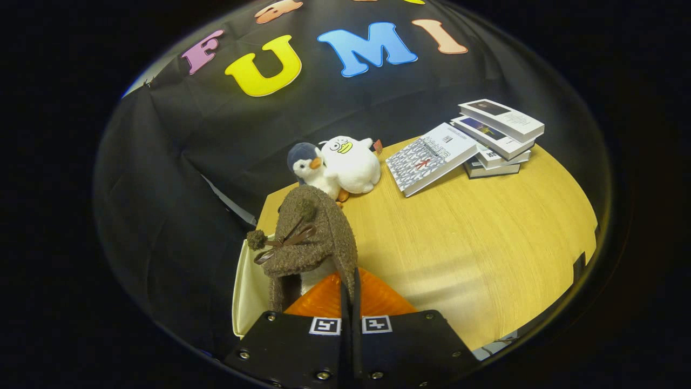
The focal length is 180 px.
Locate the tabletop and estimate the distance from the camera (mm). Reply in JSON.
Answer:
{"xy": [486, 243], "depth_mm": 273}

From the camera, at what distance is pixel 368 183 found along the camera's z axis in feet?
1.65

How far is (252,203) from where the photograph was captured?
943 millimetres

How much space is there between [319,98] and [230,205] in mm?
843

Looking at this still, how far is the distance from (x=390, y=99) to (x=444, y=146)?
1.277 ft

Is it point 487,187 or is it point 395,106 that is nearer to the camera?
point 487,187

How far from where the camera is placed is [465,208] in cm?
34.4

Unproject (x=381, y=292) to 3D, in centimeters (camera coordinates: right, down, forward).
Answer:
(2.1, 6.9, 10.2)

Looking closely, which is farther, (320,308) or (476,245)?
(476,245)

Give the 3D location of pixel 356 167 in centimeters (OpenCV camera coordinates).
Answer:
(1.5, -10.4, 46.3)

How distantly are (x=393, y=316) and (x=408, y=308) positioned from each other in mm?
17

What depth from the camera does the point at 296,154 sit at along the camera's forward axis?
42.5 centimetres

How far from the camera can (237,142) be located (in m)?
0.67

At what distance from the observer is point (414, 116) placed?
2.194ft

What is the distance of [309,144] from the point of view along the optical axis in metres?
0.45

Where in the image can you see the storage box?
(249, 292)

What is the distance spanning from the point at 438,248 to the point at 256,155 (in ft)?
2.75

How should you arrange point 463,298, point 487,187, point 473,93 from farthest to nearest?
1. point 473,93
2. point 487,187
3. point 463,298

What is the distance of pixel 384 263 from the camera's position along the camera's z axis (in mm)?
355
